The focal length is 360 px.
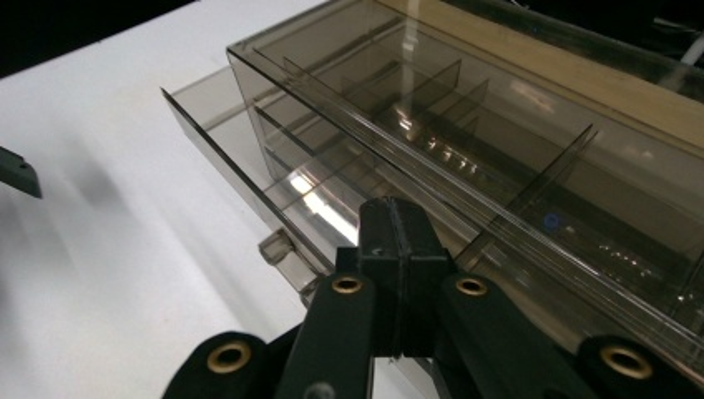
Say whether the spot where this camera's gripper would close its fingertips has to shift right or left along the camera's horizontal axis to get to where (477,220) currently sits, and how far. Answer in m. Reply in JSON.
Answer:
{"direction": "right", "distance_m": 0.024}

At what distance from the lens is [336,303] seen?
6.6 cm

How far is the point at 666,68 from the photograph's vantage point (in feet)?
0.521

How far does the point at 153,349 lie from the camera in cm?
20.1

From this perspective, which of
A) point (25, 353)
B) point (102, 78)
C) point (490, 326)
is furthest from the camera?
point (102, 78)

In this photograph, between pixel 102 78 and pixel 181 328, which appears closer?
pixel 181 328

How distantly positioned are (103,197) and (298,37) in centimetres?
19.5

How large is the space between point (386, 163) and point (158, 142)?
25.8cm

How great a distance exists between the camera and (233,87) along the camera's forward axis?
0.671 ft

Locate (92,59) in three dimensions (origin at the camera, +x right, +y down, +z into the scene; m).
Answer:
(-0.283, -0.153, 0.390)

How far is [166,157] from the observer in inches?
11.48

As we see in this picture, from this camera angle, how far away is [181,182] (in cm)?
27.4

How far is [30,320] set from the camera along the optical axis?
0.712 feet

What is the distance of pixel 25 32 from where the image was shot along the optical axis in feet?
1.429

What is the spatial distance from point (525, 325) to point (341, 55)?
19.6 centimetres

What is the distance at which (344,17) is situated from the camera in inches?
8.41

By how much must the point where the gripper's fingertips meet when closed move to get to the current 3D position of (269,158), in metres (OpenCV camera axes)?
(-0.064, -0.034, 0.131)

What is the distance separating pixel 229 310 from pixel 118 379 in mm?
66

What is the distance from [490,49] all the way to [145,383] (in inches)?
10.55

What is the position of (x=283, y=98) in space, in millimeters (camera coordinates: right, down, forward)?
(-34, -50, 179)

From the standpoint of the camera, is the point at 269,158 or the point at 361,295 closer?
the point at 361,295

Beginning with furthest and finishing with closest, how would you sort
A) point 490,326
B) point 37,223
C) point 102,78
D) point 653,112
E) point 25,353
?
point 102,78
point 37,223
point 25,353
point 653,112
point 490,326

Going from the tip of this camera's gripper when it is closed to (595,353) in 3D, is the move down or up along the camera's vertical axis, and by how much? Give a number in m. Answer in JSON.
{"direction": "down", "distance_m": 0.018}

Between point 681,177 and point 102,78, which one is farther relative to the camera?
point 102,78

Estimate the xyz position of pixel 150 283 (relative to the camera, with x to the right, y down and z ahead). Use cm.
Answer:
(-12.7, 5.3, 22.6)

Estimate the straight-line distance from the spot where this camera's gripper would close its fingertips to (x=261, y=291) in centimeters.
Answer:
13.1

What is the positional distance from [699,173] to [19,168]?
1.184 ft
